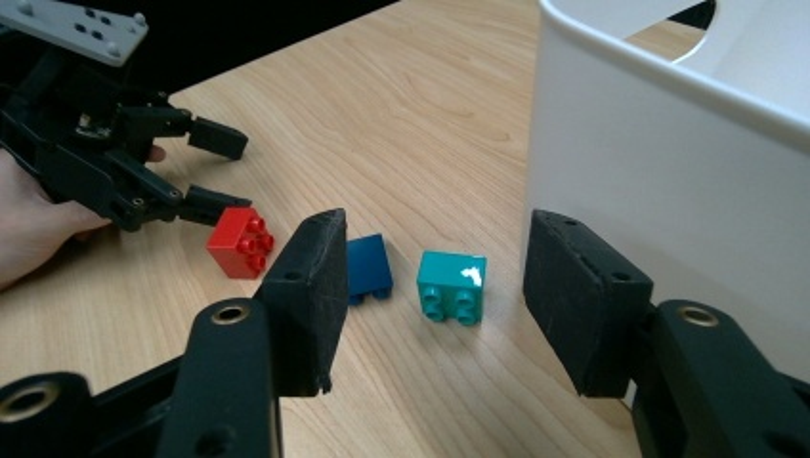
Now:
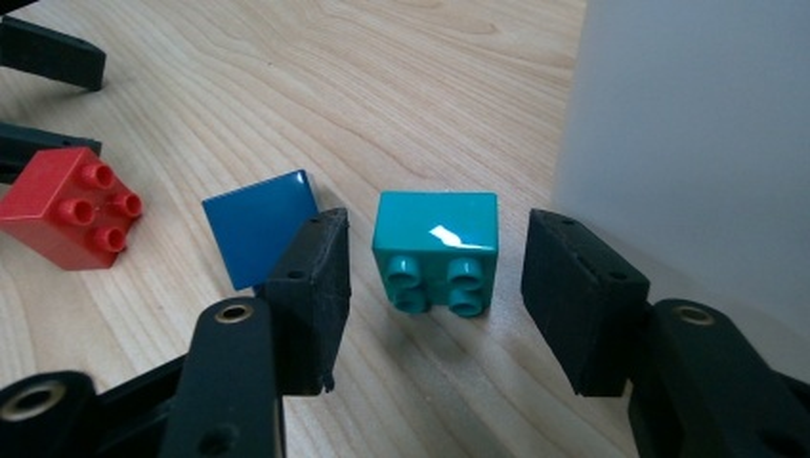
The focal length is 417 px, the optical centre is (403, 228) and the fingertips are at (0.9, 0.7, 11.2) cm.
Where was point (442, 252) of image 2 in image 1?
[453, 286]
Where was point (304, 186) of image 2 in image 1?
[380, 243]
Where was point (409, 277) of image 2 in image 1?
[435, 298]
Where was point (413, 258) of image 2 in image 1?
[438, 288]
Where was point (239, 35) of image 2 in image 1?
[332, 126]
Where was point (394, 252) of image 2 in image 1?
[428, 284]
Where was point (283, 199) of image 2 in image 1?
[368, 250]
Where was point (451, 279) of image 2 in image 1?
[457, 301]
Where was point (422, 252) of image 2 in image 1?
[442, 285]
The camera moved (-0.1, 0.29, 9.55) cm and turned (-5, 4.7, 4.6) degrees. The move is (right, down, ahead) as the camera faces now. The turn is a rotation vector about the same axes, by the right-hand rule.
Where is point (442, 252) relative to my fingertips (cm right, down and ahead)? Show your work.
Same point in image 1: (453, 286)
Lens distortion: small
Without the rotation = (453, 286) rotated by (5, -4.7, -4.6) degrees = (421, 246)
Shift in x = 421 − 442 = -21 px
Pixels from centre = 421 − 403 = 18 px
Depth = (focal length × move right − pixels from centre × move ahead) ÷ shift = (417 × (-0.1) − 18 × 9.55) ÷ (-21) = (-41.7 − 171.9) ÷ (-21) = -213.6 ÷ (-21) = 10.2 cm
Right of the camera = (x − centre x) × depth ÷ focal length = (442 − 403) × 10.2 ÷ 417 = 1.0 cm
Down from the camera = (y − centre y) × depth ÷ focal length = (252 − 228) × 10.2 ÷ 417 = 0.6 cm
Offset = (right, down, depth) − fingertips = (1.0, 0.6, 10.2) − (0.9, 0.7, 11.2) = (0.1, -0.1, -1.0) cm
Between the fingers? yes
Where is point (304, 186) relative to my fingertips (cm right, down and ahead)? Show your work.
Same point in image 1: (380, 243)
Lens distortion: small
Without the rotation = (380, 243) rotated by (5, -4.7, -4.6) degrees = (345, 210)
Shift in x = 345 − 304 = 41 px
Pixels from centre = 345 − 403 = -58 px
Depth = (focal length × move right − pixels from centre × move ahead) ÷ shift = (417 × (-0.1) − (-58) × 9.55) ÷ 41 = (-41.7 − (-553.9)) ÷ 41 = 512.2 ÷ 41 = 12.5 cm
Right of the camera = (x − centre x) × depth ÷ focal length = (304 − 403) × 12.5 ÷ 417 = -3.0 cm
Down from the camera = (y − centre y) × depth ÷ focal length = (186 − 228) × 12.5 ÷ 417 = -1.3 cm
Offset = (right, down, depth) − fingertips = (-3.0, -1.3, 12.5) − (0.9, 0.7, 11.2) = (-3.9, -2.0, 1.3) cm
Between the fingers? no
